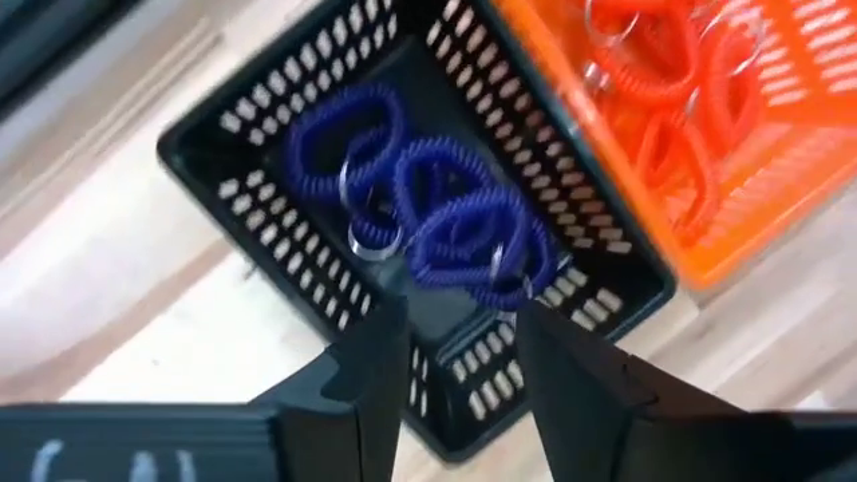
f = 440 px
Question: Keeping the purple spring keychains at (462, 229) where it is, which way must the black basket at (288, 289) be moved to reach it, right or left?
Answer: right

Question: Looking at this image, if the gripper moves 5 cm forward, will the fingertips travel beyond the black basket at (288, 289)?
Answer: yep

